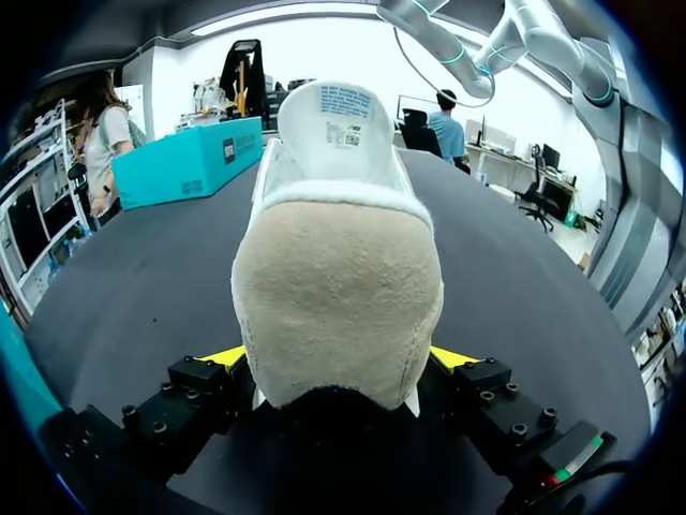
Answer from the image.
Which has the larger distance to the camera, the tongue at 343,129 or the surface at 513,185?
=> surface at 513,185
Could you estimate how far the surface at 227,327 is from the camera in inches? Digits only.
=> 5.9
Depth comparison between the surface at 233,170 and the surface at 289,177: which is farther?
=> surface at 233,170
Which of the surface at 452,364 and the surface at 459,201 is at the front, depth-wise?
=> surface at 452,364
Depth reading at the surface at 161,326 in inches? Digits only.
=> 5.5
